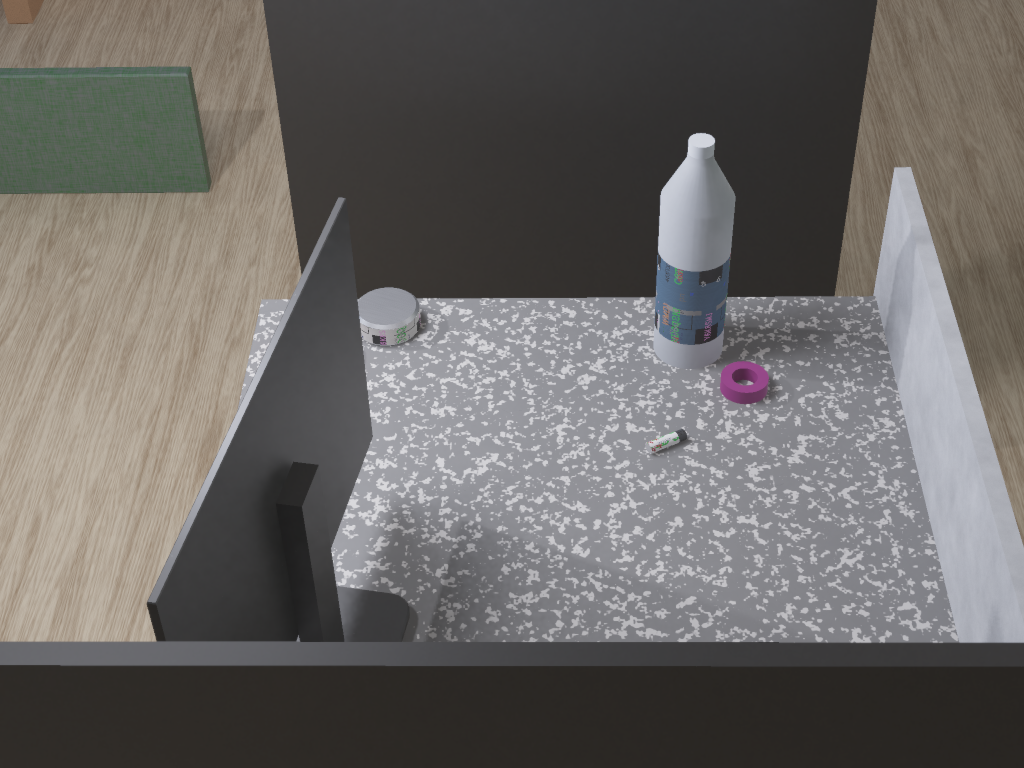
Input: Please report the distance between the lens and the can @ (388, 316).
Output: Around 2.03 metres
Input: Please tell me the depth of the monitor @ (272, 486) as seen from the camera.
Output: Around 1.44 metres
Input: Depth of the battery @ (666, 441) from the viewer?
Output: Around 1.88 metres
